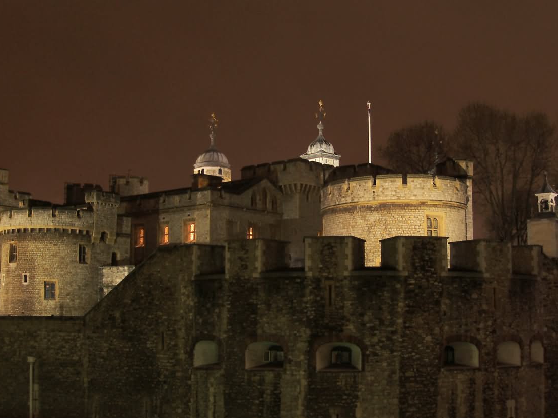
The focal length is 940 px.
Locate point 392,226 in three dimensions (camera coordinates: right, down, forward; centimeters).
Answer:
(413, 62, 3414)

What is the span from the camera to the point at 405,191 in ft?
113

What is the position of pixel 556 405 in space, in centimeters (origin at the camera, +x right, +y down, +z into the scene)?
(804, 569, 2725)

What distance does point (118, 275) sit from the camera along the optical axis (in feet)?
135

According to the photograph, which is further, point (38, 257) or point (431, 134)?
point (431, 134)

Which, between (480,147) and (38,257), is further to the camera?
(480,147)

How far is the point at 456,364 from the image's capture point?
2570 centimetres

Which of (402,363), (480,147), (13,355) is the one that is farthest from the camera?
(480,147)

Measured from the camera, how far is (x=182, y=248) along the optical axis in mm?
27423

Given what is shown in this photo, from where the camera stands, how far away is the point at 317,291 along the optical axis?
25.0 meters

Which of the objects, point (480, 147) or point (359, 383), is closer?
point (359, 383)

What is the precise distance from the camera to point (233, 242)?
86.0 feet

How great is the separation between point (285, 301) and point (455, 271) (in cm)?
462

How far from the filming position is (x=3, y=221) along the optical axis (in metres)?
41.0

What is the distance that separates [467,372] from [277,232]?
27714mm

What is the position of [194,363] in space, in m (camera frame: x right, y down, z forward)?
(-2.41, 4.41, 26.80)

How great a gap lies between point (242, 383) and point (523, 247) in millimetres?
8921

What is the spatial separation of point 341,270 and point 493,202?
3116cm

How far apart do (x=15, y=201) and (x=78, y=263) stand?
11.5 m

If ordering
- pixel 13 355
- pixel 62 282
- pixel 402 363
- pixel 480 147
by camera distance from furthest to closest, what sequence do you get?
1. pixel 480 147
2. pixel 62 282
3. pixel 13 355
4. pixel 402 363

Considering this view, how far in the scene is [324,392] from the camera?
24.7 meters

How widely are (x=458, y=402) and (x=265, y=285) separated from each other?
236 inches

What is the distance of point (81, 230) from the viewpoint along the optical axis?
4135 cm
